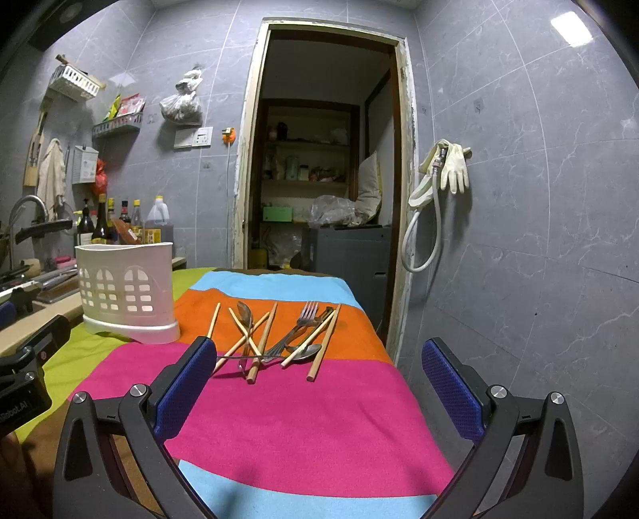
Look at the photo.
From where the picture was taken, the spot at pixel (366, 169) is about 179.7 cm away.
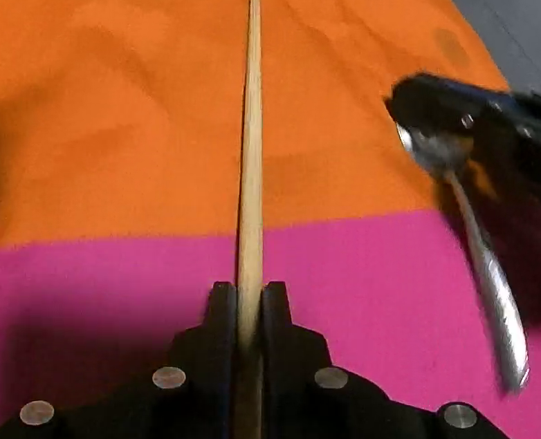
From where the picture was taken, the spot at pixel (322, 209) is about 14.9 cm away.
